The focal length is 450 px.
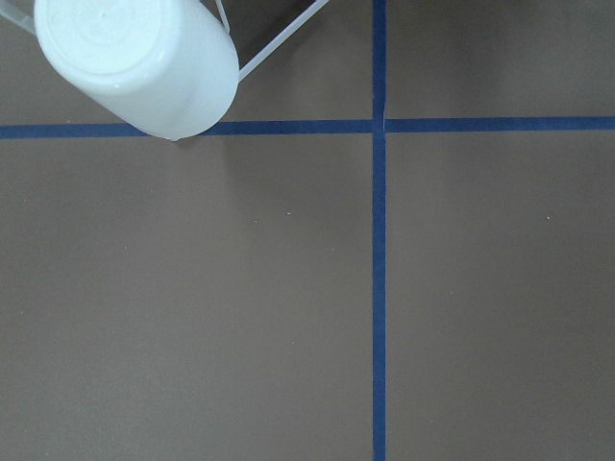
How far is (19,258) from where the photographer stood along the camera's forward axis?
339 millimetres

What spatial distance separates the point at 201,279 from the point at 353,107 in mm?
171

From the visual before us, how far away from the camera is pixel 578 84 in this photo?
0.322m

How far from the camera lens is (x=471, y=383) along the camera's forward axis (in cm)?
34.2

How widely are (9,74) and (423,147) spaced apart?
30.9 centimetres

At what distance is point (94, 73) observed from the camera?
0.168m

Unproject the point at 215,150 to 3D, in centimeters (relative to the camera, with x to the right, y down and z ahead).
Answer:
(-6.8, -6.1, 33.0)

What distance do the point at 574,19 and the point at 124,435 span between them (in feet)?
1.502

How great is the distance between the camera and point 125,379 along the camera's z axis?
346 mm

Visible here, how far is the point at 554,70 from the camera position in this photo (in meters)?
0.321

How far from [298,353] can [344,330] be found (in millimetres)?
40

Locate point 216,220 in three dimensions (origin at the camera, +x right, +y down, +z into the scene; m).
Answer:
(-0.068, -0.010, 0.334)

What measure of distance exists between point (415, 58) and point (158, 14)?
0.209 metres

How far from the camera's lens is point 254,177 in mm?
331

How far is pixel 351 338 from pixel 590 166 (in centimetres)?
21.7

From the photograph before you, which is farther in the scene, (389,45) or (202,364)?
(202,364)

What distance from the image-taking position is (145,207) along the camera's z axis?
33.4cm

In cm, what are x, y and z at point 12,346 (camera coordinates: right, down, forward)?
(-22.9, 8.8, 34.5)

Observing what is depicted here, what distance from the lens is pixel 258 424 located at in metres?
0.347
